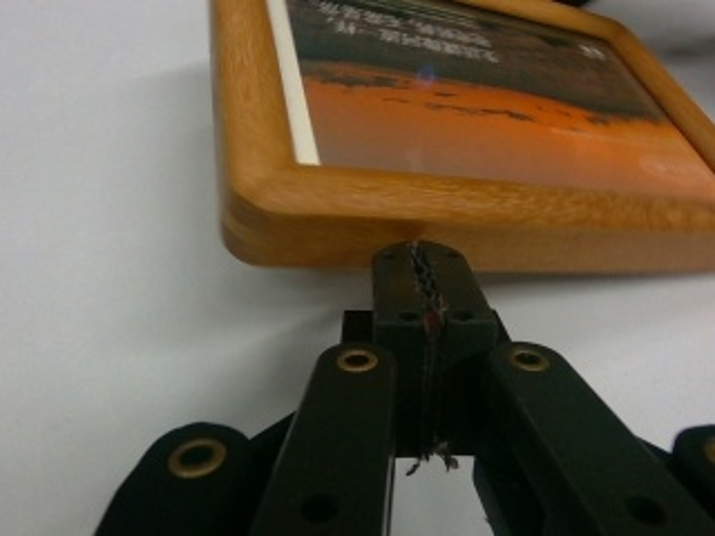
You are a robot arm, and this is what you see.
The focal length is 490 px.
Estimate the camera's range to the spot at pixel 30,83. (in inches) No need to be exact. Its depth is about 8 in.
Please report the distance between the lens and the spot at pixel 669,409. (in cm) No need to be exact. Estimated at 13 cm.
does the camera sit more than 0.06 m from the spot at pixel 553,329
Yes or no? Yes
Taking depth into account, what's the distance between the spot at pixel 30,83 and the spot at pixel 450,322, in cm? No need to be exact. About 20 cm.
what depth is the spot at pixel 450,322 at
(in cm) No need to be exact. I'd say 8 cm.
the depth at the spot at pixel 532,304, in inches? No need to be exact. 6 in.
